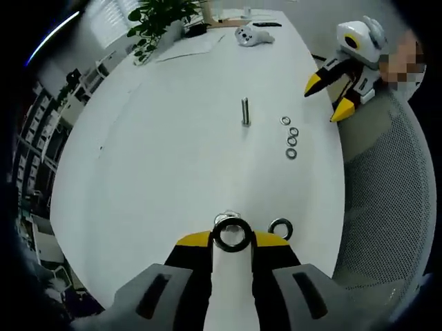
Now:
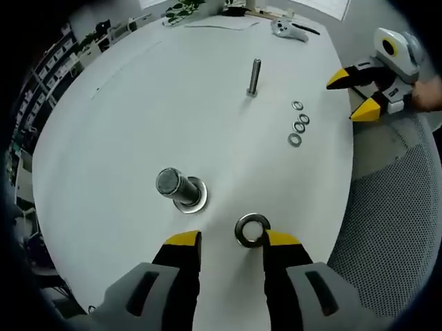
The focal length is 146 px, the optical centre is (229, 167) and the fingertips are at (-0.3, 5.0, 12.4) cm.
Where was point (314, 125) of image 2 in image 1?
[303, 134]
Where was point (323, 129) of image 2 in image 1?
[311, 134]
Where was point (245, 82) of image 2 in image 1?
[239, 115]
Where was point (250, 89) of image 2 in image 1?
[244, 121]
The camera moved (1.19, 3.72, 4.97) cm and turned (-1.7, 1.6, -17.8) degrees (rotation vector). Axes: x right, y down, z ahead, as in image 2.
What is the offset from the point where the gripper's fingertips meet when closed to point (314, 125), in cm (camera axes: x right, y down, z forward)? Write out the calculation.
Match in image 1: (303, 134)
Lens distortion: too large to triangulate
Depth ≈ 18.4 cm
Right of the camera ≈ 12.6 cm
Down from the camera ≈ -6.2 cm
Offset = (right, down, depth) - fingertips = (12.6, -6.2, 18.4) - (-0.3, 5.0, 12.4) = (12.9, -11.2, 6.0) cm
Would closing now pinch that exact spot? no
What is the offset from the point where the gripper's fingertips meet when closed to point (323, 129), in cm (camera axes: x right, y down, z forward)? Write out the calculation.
Match in image 1: (311, 134)
Lens distortion: too large to triangulate
Depth ≈ 18.3 cm
Right of the camera ≈ 14.2 cm
Down from the camera ≈ -5.7 cm
Offset = (right, down, depth) - fingertips = (14.2, -5.7, 18.3) - (-0.3, 5.0, 12.4) = (14.5, -10.7, 5.9) cm
Would closing now pinch that exact spot? no
